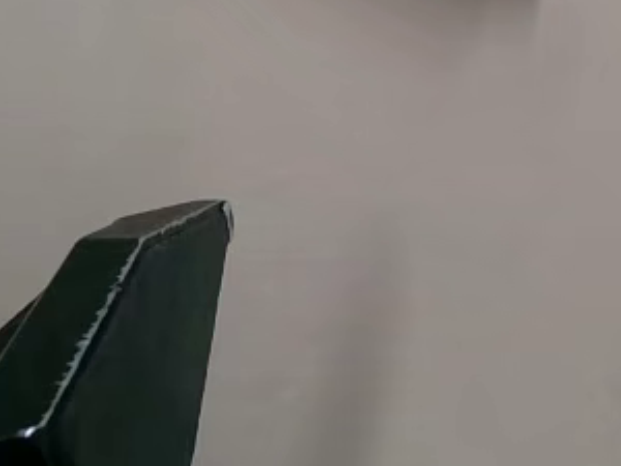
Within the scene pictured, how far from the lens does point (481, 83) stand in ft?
0.772

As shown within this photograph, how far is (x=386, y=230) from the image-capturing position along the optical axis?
8.02 inches

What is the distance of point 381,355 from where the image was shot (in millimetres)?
198

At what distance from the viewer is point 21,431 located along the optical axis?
6.1cm

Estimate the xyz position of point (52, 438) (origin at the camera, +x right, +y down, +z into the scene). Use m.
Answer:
(-0.018, 0.014, 0.061)

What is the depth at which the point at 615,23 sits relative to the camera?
290 mm

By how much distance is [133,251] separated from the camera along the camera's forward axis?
7.7cm

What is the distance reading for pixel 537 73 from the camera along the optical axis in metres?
0.253

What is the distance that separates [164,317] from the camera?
0.265 ft

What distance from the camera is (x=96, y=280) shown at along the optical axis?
0.239 ft
